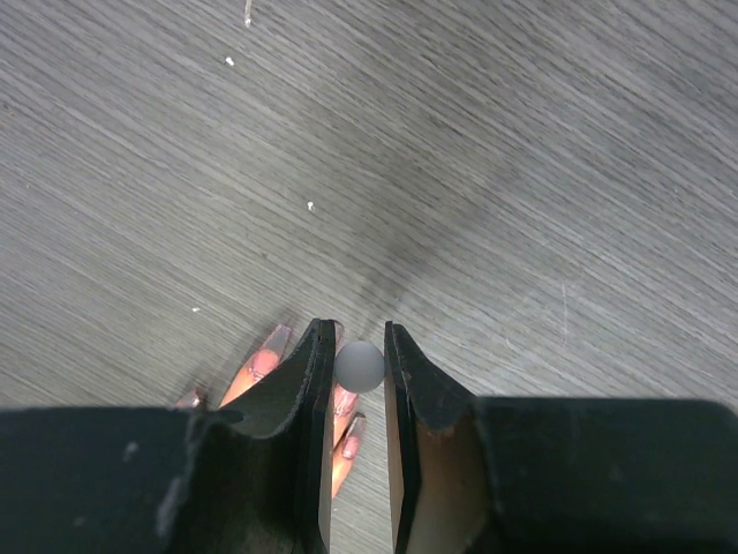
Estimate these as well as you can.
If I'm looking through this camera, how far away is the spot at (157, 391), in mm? 221 mm
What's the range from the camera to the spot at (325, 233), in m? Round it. 0.17 m
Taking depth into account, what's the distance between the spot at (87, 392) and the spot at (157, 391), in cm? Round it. 4 cm
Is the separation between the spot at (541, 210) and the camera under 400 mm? yes
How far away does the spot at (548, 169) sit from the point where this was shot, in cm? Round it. 15 cm
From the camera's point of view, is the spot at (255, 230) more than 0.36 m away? no
